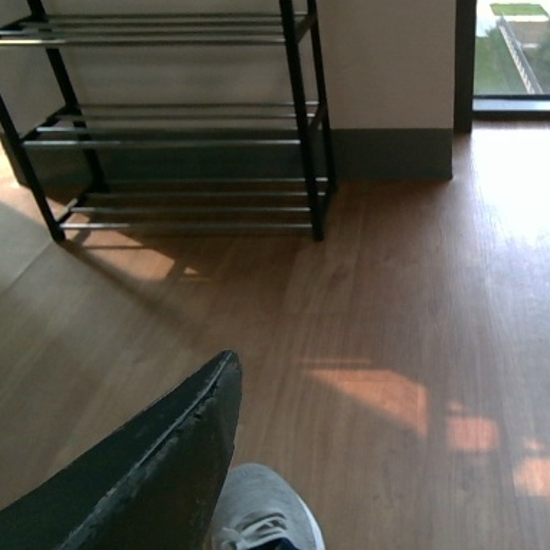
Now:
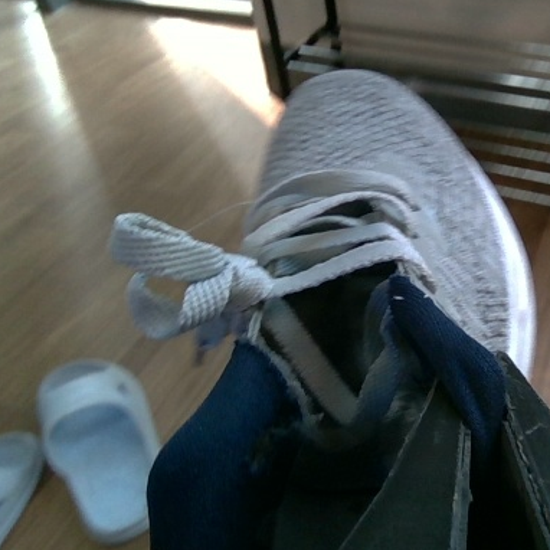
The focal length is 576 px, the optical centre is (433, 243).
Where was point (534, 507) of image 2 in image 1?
on the gripper
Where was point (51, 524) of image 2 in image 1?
out of view
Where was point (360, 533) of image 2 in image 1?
on the gripper
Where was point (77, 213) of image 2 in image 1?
out of view
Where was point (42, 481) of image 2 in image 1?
out of view
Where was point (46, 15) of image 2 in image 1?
out of view
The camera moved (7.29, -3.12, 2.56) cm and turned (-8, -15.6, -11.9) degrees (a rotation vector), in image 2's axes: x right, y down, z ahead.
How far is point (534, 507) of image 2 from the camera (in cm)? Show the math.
Match in image 1: it moves with the camera, so can't triangulate
Estimated depth ≈ 6.5 cm
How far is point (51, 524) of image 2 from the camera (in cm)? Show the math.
Match in image 1: out of view, so can't triangulate
Estimated depth ≈ 58.2 cm
